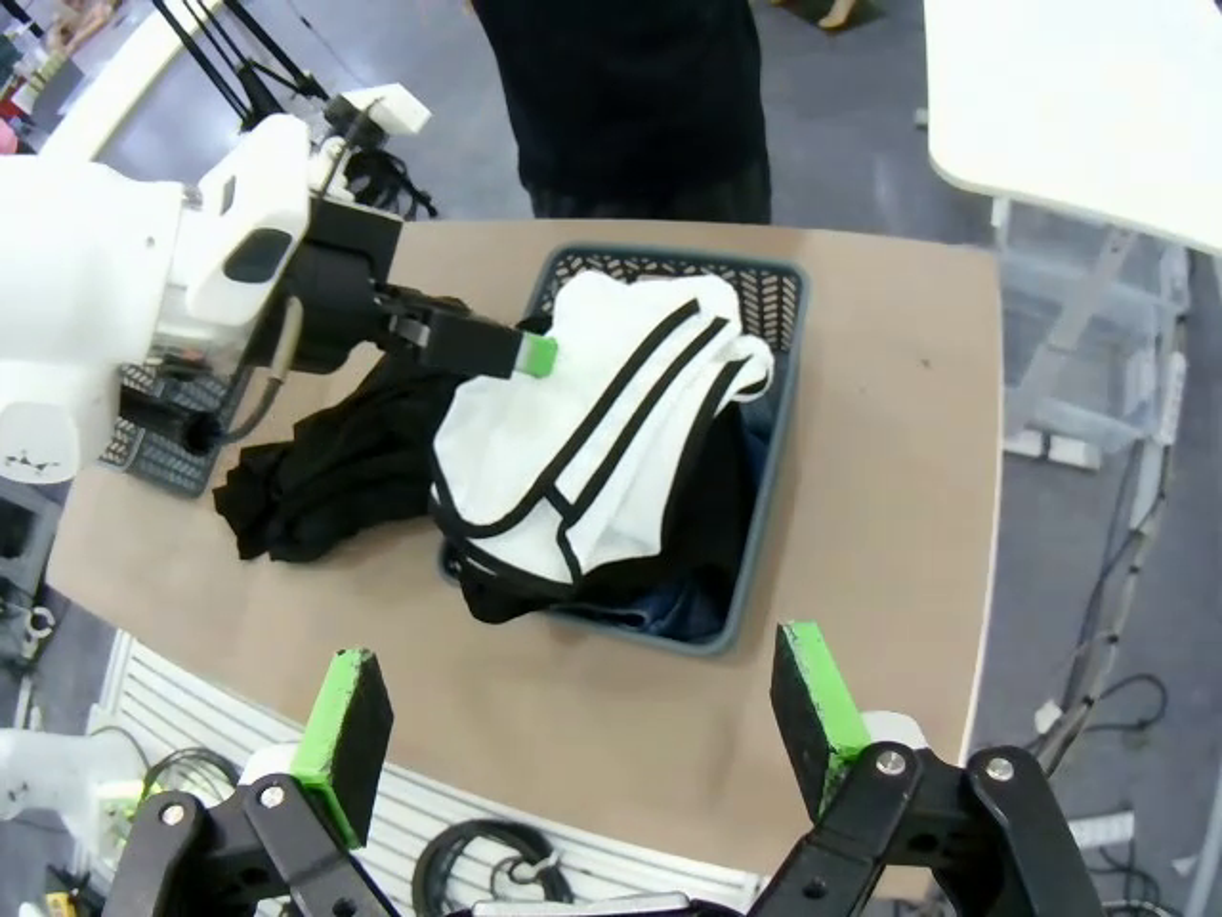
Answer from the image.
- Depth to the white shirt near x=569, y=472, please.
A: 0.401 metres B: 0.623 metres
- A
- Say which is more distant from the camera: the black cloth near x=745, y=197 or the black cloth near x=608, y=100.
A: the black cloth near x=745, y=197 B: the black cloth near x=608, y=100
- A
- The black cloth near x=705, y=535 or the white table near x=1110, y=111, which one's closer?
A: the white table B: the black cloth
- B
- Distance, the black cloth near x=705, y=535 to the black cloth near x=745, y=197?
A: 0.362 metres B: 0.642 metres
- B
